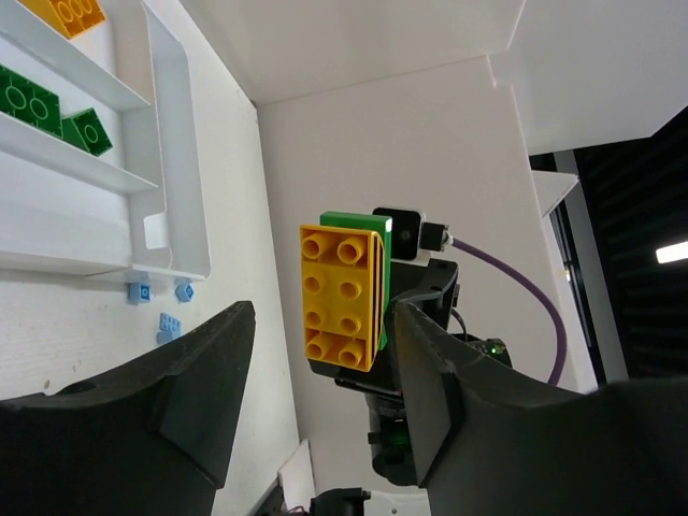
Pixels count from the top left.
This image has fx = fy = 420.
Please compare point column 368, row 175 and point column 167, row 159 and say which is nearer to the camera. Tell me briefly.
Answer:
Point column 167, row 159, I think.
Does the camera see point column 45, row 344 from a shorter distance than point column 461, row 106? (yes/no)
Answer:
yes
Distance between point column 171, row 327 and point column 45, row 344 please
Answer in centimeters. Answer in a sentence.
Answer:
They're about 14.6 cm apart.
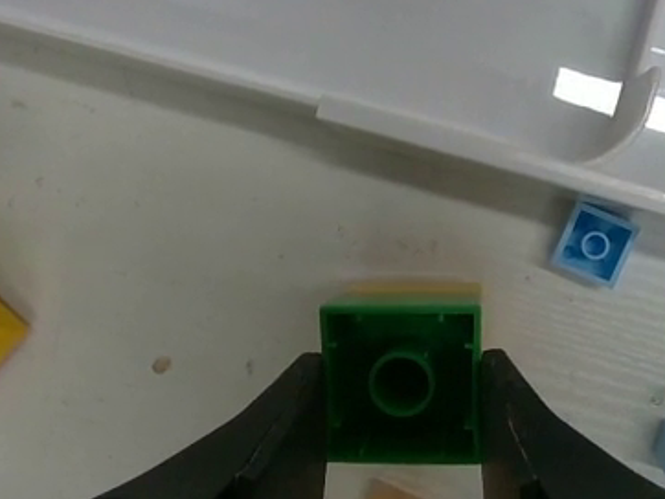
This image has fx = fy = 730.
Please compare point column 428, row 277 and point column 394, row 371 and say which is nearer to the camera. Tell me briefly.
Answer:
Point column 394, row 371, I think.
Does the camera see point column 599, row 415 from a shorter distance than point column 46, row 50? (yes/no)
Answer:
yes
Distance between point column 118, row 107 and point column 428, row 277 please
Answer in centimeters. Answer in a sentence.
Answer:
They're about 9.2 cm apart.
